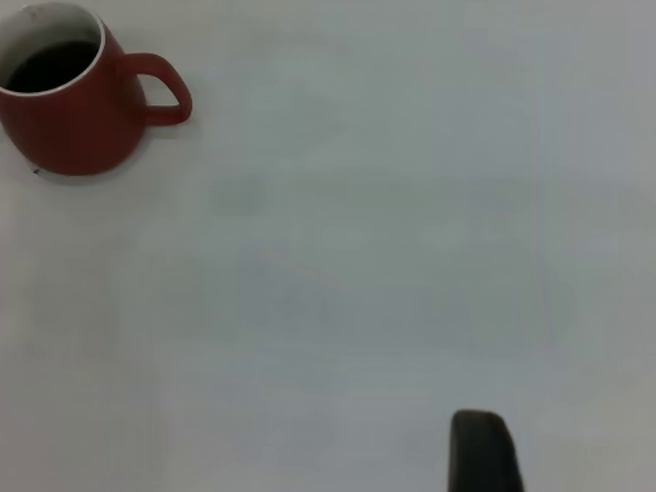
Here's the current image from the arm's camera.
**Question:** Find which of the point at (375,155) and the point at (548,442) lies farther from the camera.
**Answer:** The farther one is the point at (375,155).

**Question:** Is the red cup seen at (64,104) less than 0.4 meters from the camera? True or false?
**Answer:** False

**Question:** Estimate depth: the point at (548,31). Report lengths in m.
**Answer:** 0.621 meters, roughly.

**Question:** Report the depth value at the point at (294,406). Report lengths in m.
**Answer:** That's 0.483 meters.

